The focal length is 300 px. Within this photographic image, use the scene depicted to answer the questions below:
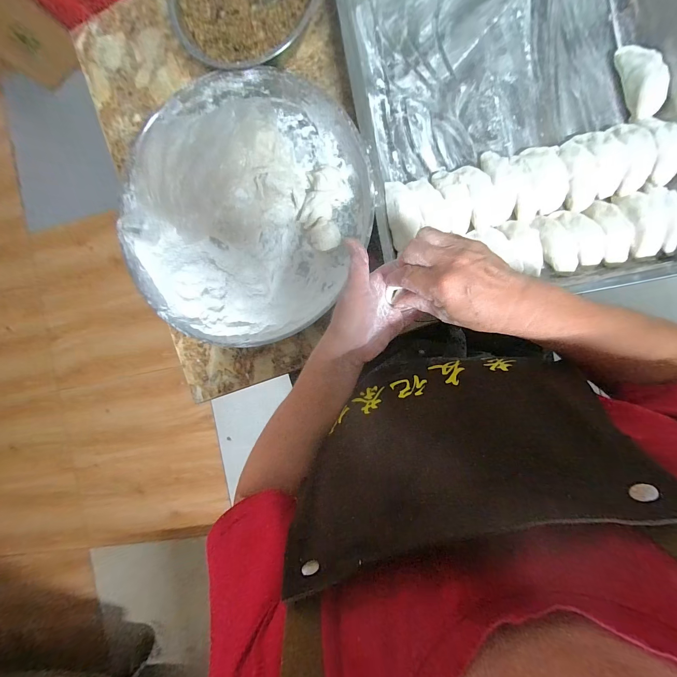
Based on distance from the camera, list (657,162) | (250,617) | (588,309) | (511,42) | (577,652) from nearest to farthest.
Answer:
(577,652)
(250,617)
(588,309)
(657,162)
(511,42)

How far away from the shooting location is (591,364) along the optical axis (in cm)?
25.1

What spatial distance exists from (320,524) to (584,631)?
15.8 centimetres

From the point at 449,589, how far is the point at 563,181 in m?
0.47

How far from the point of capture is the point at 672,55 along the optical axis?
0.36 m

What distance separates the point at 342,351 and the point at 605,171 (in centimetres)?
40.3

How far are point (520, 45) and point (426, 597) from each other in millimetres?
632

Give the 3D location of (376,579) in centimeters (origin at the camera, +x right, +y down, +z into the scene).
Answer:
(2.3, 14.7, 18.1)

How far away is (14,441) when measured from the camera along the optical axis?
121.1cm

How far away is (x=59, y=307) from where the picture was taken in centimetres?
108.8

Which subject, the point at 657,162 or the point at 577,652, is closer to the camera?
the point at 577,652

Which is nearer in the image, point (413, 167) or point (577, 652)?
point (577, 652)

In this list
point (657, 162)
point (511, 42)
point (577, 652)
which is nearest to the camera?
point (577, 652)

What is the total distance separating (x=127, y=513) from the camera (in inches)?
45.11

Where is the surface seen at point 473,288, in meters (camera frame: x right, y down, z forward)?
(0.117, -0.043, 0.258)

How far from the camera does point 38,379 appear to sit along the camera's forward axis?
1.24 metres

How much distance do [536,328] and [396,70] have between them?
0.43m

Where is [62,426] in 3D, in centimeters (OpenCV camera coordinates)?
(-106.7, 34.2, 115.3)

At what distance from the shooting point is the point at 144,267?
479mm

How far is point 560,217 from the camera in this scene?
390mm

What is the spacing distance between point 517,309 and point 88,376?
4.618ft

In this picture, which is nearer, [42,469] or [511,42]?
[511,42]

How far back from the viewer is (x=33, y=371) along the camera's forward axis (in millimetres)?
1247
